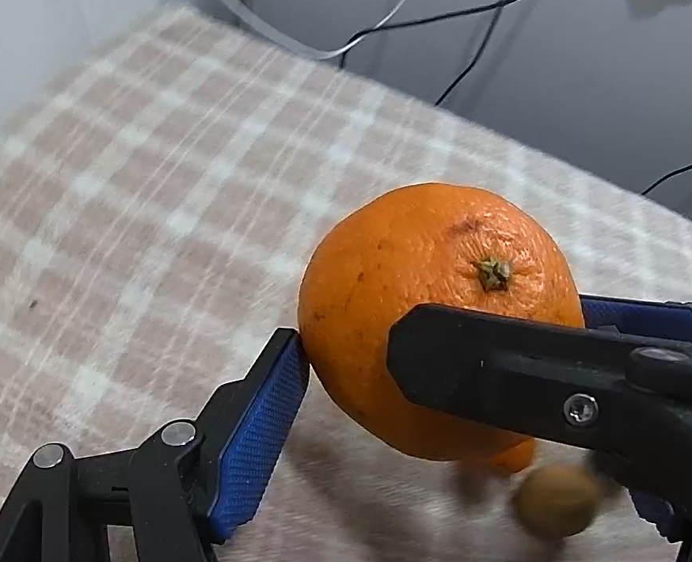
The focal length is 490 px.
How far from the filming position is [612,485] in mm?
170

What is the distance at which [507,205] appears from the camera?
0.11 m

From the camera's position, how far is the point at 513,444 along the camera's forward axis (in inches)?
4.13

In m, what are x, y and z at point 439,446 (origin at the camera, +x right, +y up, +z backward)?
(0.018, -0.036, -0.099)

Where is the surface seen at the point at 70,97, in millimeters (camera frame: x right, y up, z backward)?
(-153, 88, -218)

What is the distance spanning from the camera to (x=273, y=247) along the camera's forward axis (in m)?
0.20

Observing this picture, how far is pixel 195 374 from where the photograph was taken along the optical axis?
0.538ft

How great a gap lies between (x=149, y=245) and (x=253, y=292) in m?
0.05

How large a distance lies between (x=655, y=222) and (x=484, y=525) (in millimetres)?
250

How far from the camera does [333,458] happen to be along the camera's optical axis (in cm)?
15.9

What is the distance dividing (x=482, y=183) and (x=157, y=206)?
6.77 inches

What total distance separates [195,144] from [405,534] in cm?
19.1

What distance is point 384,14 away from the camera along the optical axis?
1.318 ft

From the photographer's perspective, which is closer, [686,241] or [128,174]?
[128,174]

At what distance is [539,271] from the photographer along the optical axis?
0.10 meters

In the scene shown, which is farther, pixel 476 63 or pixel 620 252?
pixel 476 63

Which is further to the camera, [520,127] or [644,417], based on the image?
[520,127]

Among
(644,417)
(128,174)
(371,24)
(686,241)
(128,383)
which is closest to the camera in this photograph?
(644,417)

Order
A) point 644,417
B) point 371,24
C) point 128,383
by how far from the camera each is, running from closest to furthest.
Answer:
point 644,417, point 128,383, point 371,24

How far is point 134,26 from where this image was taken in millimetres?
265

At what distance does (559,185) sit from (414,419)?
23.6cm

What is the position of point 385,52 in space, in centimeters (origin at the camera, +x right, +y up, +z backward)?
(3.3, 21.8, -43.2)

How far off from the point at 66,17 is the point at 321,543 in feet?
0.90
